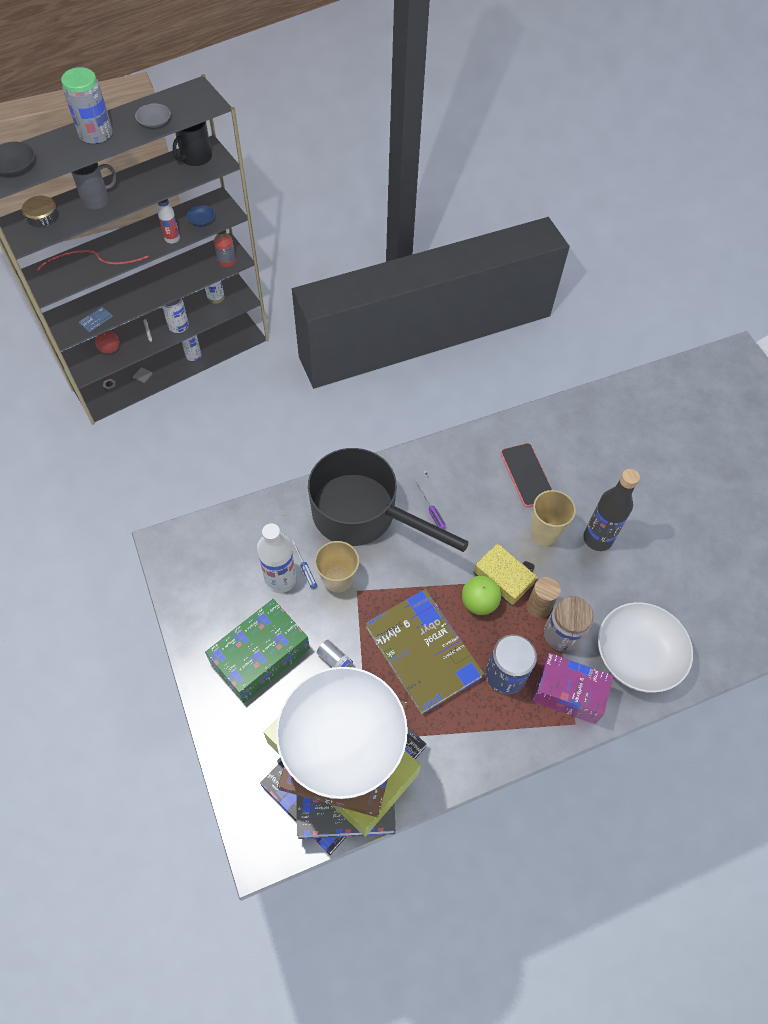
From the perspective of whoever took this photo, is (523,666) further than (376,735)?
Yes

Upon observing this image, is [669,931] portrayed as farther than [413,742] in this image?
Yes

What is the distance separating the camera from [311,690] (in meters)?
1.27

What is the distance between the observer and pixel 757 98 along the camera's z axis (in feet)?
11.86

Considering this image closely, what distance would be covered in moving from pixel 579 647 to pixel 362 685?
18.56 inches

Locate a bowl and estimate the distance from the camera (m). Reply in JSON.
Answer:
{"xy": [645, 647], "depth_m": 1.539}

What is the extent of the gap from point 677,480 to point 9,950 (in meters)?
1.86

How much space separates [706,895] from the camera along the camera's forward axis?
2056 mm

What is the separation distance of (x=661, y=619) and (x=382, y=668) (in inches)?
20.62

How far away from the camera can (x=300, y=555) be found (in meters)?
1.61

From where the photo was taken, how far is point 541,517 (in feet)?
5.42

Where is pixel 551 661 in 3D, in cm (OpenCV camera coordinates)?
(29.3, 26.1, 146.0)

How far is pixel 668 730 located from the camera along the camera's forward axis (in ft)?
7.40

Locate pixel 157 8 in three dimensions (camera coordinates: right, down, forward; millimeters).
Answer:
(-939, -2087, 3461)

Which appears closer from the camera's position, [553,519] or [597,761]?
[553,519]

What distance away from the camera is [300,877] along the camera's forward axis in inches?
80.94

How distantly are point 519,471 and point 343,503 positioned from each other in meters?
0.37

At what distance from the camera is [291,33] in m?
3.77
